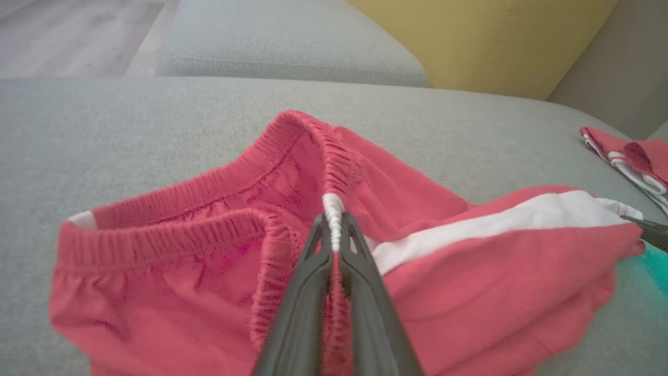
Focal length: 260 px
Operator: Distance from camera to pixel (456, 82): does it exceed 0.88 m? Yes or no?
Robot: No
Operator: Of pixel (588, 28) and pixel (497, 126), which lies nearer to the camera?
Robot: Pixel (497, 126)
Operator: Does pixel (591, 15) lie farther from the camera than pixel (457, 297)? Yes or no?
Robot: Yes
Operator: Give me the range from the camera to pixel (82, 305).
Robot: Around 0.090 m
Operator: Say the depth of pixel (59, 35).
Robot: Around 1.103 m
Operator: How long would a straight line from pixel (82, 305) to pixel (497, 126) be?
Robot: Around 0.388 m
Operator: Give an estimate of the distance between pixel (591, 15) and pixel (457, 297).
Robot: Around 0.726 m
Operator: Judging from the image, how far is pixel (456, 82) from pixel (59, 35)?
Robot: Around 1.731 m
